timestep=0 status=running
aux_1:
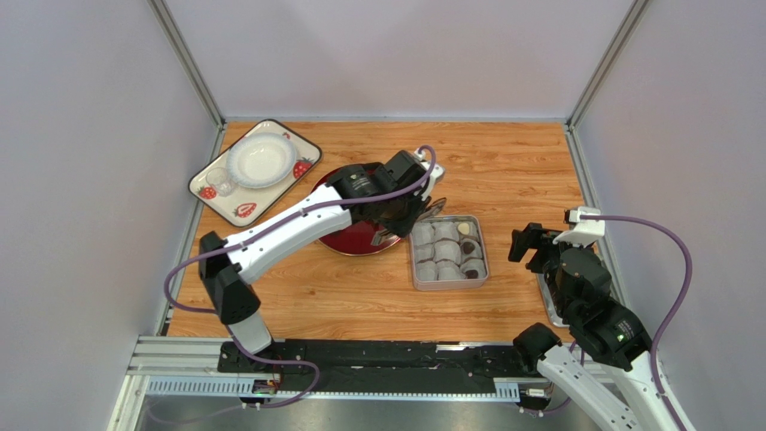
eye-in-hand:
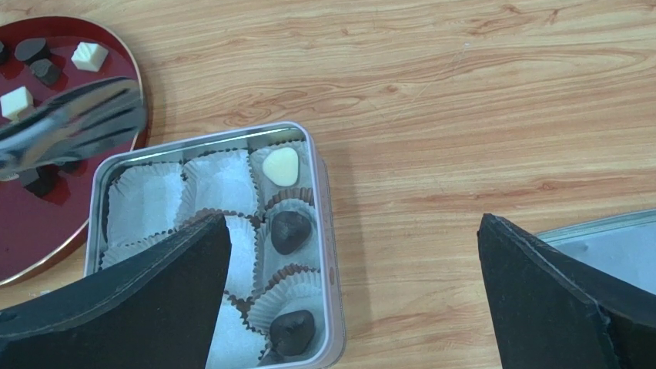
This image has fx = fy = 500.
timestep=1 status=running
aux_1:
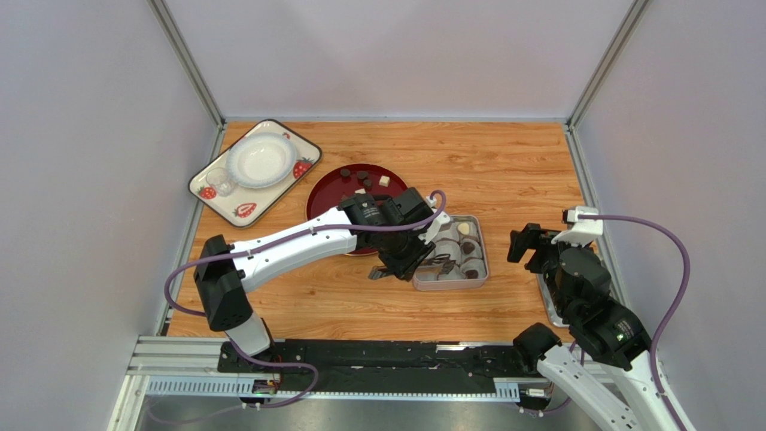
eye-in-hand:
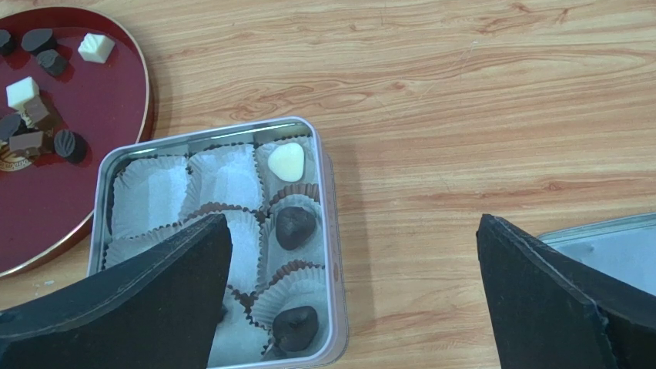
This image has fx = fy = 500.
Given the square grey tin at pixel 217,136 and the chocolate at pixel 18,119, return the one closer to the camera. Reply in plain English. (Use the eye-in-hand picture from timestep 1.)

The square grey tin at pixel 217,136 and the chocolate at pixel 18,119 differ in depth, and the closer of them is the square grey tin.

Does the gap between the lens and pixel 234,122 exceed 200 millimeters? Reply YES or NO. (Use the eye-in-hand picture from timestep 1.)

YES.

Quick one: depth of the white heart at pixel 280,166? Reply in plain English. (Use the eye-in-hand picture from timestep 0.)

The estimated depth of the white heart at pixel 280,166 from the camera is 416 millimeters.

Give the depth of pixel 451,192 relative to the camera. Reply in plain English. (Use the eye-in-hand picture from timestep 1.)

Along the camera's viewing axis, pixel 451,192 is 401 millimeters out.

